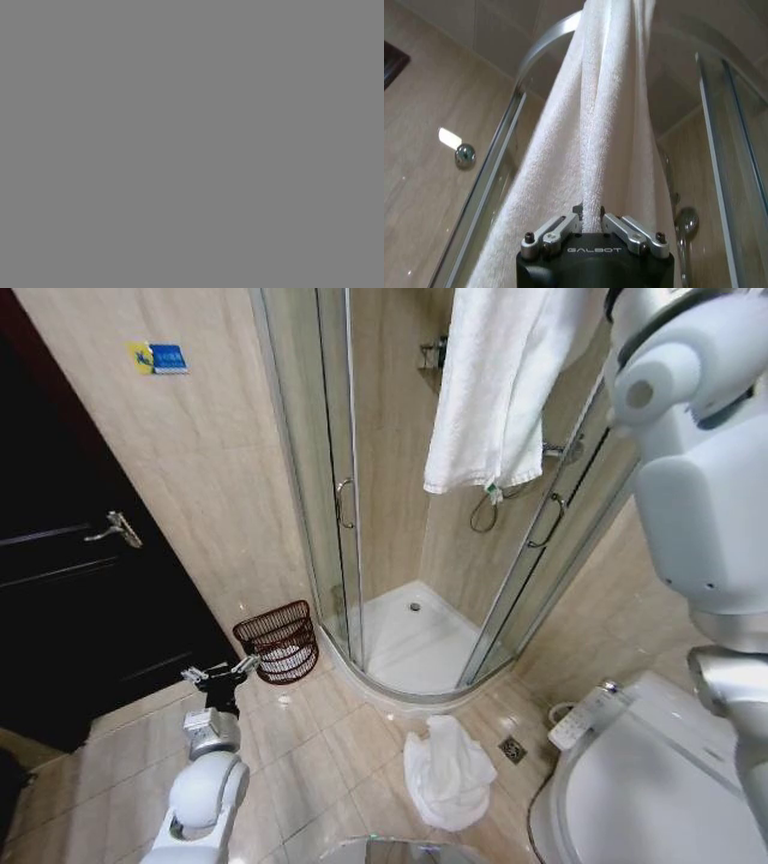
How far does the camera sit from point [468, 185]? (Unit: millimeters) Roughly is fine. Return JSON. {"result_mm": 909}
i need the depth for point [392, 263]
(Unit: millimeters) Roughly is fine. Return JSON. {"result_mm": 711}
Find which of point [405, 272] and point [486, 134] lies farther from the camera. Return JSON. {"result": "point [486, 134]"}
How far is point [451, 77] located from point [481, 103]? (Unit: millimeters) Roughly is fine. Return JSON. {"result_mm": 189}
Between point [481, 103] and point [405, 263], which is nearer the lens? Return JSON. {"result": "point [405, 263]"}
If I'm looking through this camera, how far away is point [451, 77]? (Unit: millimeters) Roughly is fine. Return JSON. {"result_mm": 1050}
